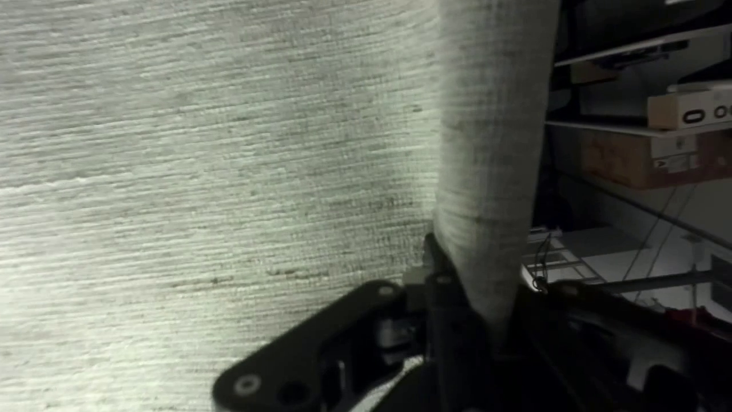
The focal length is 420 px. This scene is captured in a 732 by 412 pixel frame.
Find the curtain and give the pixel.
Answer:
[229,142]

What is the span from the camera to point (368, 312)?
111mm

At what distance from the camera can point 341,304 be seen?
11.2 cm

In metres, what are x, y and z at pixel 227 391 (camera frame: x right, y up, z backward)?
(-0.028, -0.037, -0.085)

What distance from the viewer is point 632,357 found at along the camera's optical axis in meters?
0.103

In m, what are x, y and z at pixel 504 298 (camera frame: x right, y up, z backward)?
(0.037, -0.025, -0.115)

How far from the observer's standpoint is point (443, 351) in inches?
3.52

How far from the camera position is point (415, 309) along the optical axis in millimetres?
122

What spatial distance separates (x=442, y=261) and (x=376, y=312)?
0.036 meters

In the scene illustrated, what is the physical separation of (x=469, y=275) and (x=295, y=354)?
5.6 cm

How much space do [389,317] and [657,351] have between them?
0.214 ft

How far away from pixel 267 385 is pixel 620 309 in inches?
3.58

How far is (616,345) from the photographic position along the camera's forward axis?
10.7 centimetres

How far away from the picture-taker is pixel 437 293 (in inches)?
4.69

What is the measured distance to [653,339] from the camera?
0.100 m
